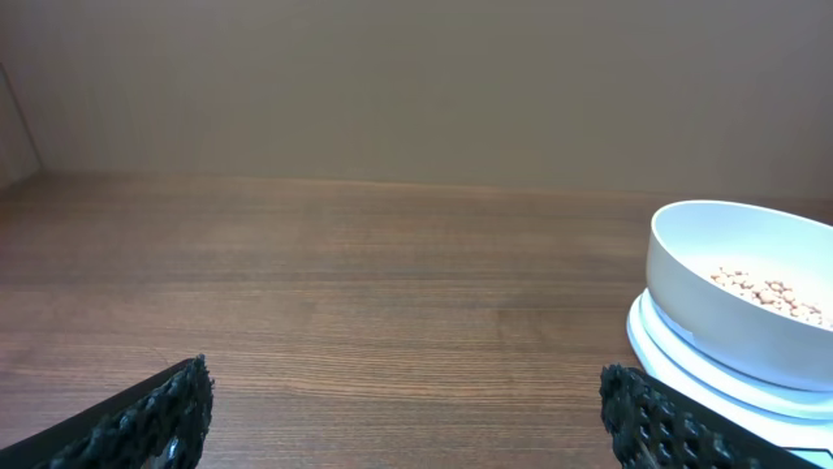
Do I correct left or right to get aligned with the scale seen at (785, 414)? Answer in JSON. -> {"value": "right"}
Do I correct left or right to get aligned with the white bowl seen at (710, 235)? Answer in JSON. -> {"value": "right"}
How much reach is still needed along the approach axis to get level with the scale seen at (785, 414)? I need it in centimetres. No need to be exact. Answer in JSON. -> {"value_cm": 12}
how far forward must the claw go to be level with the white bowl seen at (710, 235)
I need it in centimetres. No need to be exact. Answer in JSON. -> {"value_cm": 25}
